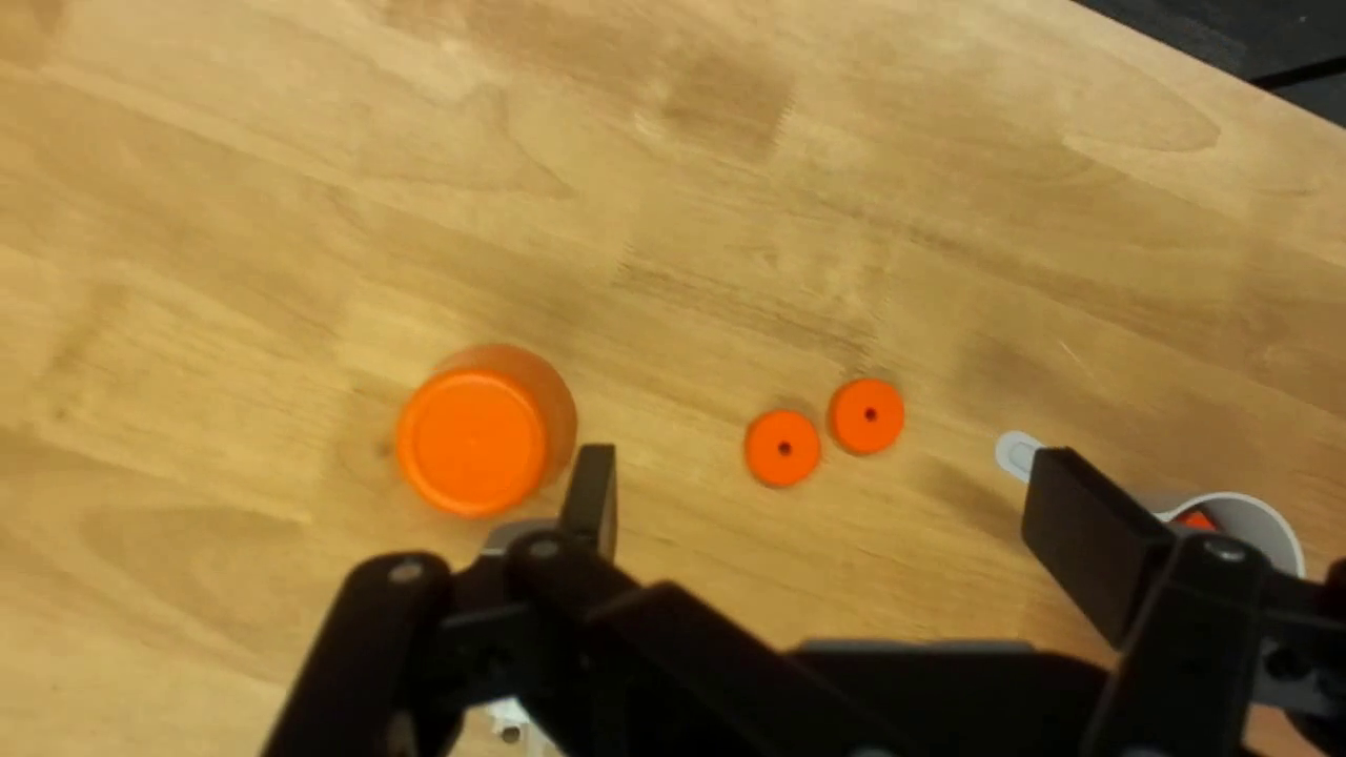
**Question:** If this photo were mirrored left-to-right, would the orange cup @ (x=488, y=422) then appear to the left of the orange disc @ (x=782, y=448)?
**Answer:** no

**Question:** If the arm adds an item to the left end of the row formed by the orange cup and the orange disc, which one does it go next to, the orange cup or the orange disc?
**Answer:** the orange cup

